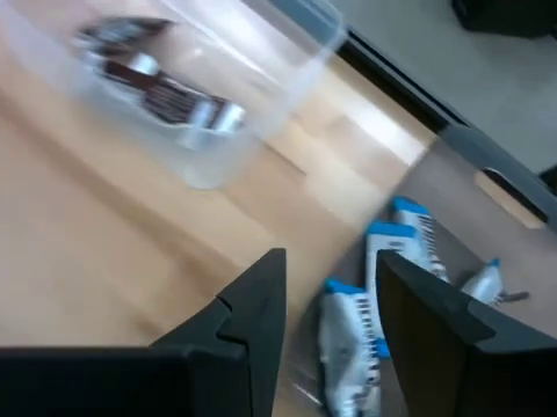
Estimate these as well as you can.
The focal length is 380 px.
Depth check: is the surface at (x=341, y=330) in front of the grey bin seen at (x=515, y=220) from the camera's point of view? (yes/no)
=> Yes
